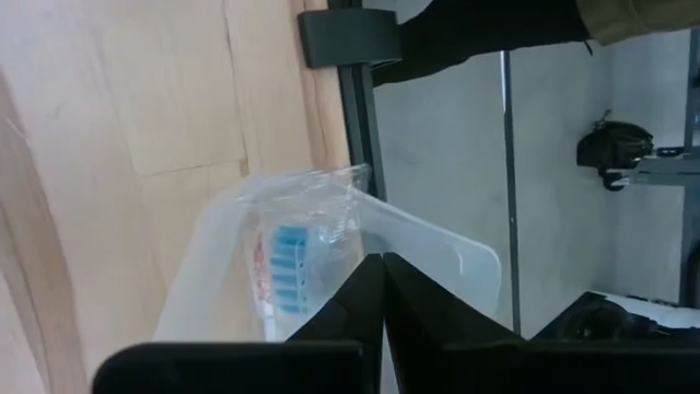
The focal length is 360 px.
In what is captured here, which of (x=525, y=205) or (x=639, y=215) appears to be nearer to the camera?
(x=525, y=205)

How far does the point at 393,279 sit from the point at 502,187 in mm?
1593

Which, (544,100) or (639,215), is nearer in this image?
(544,100)

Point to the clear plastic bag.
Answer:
(295,246)

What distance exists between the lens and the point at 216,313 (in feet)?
0.503

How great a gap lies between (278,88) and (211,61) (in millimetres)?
30

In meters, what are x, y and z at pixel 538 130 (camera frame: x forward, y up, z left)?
(1.648, 0.326, -0.872)

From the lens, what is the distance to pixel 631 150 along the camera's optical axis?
177.4 centimetres

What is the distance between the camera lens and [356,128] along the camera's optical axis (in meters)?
0.186

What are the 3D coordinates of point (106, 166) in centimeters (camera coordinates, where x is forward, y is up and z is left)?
(12.6, 1.2, 8.8)

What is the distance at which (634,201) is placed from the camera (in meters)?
2.331

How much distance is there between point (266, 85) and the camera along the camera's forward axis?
6.20 inches

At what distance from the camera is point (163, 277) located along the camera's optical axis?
0.459 ft

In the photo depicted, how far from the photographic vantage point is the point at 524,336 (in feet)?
5.935

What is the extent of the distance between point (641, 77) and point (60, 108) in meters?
2.942

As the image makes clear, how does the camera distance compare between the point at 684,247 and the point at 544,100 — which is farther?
the point at 684,247

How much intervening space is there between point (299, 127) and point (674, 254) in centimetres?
307.7

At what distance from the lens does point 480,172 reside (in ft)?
4.722
